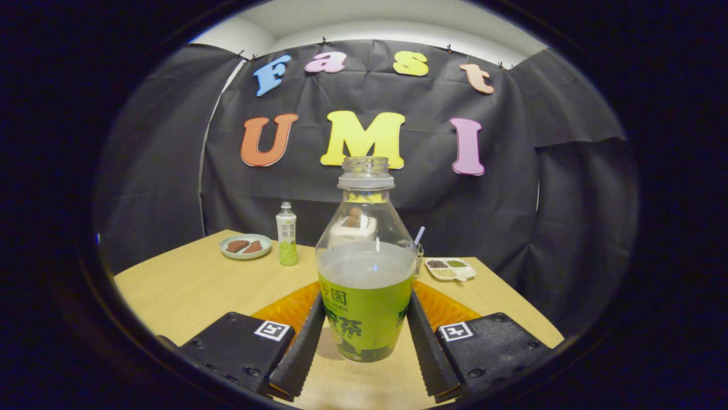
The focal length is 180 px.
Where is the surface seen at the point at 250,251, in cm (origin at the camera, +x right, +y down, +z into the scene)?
(-38.4, 17.6, 51.3)

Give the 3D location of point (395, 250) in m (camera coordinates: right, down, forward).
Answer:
(0.017, 0.029, 0.097)

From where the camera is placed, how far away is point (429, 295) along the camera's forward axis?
0.357 ft

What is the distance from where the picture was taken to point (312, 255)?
618 millimetres

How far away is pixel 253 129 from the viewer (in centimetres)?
73.2

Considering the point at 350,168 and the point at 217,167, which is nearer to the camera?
the point at 350,168

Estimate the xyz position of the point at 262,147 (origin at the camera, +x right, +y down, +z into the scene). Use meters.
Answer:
(-0.481, -0.316, 0.735)

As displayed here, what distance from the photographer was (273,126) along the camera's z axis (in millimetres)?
729

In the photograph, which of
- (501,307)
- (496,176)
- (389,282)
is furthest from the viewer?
(496,176)

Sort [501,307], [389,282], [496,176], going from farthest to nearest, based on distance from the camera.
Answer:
[496,176] → [501,307] → [389,282]

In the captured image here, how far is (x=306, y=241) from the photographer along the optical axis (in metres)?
0.754

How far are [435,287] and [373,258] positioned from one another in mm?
455

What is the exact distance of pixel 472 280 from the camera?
45.9cm

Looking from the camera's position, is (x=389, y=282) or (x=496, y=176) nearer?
(x=389, y=282)

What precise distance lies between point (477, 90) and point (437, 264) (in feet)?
3.352

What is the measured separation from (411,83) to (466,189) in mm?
648

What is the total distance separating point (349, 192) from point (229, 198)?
0.943m

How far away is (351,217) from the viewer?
10.3 cm

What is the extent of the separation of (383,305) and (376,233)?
0.050 m

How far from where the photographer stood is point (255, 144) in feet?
2.413

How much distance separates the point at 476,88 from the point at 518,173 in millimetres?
576

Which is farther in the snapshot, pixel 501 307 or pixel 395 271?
pixel 501 307

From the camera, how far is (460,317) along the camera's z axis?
76 mm
